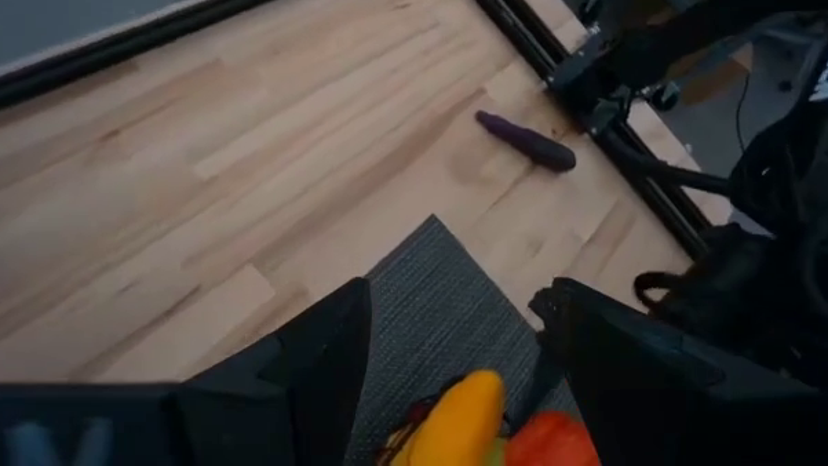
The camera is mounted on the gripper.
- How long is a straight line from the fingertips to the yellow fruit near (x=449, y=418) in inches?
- 11in.
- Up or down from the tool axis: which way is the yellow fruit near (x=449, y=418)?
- Down.
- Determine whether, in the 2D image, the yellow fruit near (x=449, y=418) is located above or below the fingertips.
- Below.
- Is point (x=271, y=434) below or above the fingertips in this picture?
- Below.
